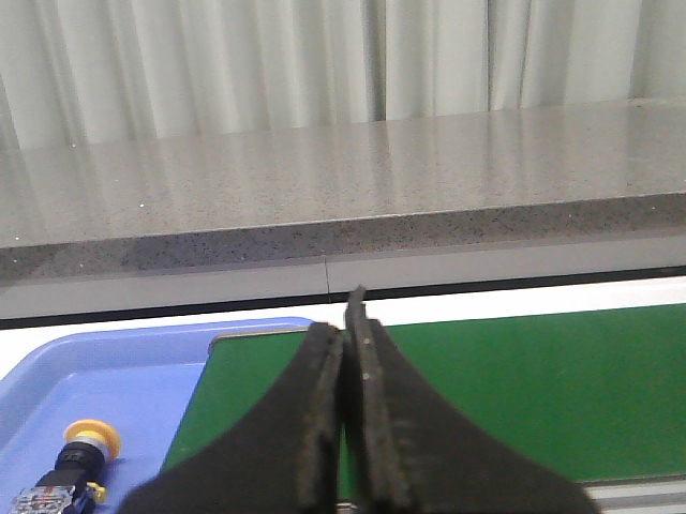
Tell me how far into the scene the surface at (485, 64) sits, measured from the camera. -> around 97.7 cm
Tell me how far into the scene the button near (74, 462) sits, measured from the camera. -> around 34.1 cm
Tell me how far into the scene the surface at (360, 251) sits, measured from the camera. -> around 54.9 cm
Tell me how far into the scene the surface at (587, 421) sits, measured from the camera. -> around 28.2 cm
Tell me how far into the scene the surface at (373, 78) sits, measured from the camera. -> around 99.4 cm
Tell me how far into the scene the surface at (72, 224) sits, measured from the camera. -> around 59.2 cm
